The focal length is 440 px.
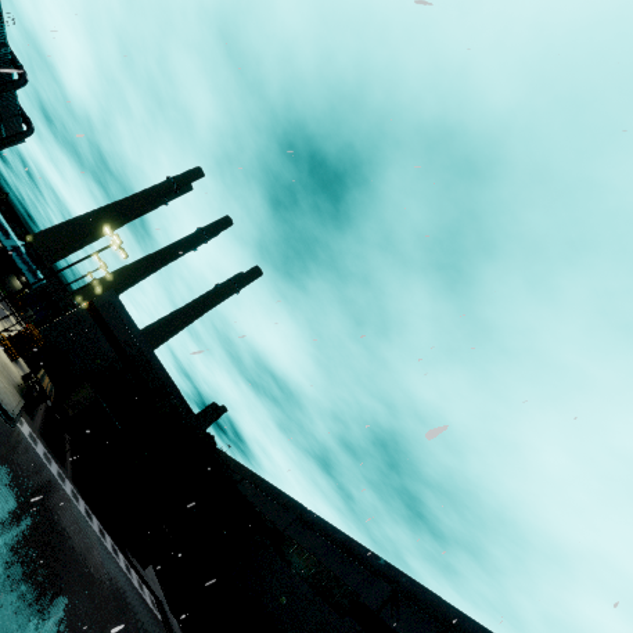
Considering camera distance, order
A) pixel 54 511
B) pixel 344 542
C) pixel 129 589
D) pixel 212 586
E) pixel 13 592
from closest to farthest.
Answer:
pixel 13 592, pixel 54 511, pixel 129 589, pixel 344 542, pixel 212 586

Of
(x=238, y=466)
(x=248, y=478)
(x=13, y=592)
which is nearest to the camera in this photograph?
(x=13, y=592)

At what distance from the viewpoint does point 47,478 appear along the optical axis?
22.7 metres

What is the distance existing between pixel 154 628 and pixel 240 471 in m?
20.8

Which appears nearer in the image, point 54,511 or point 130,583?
point 54,511

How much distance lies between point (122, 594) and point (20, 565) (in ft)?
37.8

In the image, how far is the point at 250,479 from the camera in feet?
140

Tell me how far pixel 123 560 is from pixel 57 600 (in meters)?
16.6

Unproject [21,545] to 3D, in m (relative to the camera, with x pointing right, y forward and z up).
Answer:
(-9.00, 13.67, -6.85)

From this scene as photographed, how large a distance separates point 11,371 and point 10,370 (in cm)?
23

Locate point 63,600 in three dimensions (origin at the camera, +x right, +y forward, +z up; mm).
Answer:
(-7889, 14117, -8674)

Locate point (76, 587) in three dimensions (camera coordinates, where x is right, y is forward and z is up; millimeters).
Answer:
(-8548, 16158, -9498)

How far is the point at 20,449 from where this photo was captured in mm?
20989

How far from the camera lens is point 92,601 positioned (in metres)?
16.8

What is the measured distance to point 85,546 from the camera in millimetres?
21133

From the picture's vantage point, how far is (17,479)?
57.3 ft

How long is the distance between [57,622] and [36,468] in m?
11.2

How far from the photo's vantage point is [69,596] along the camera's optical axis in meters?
14.9

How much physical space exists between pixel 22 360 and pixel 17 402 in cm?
2080

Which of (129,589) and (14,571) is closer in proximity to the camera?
(14,571)

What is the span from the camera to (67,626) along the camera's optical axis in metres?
13.1

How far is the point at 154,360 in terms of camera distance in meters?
50.3

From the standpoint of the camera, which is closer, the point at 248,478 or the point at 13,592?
the point at 13,592
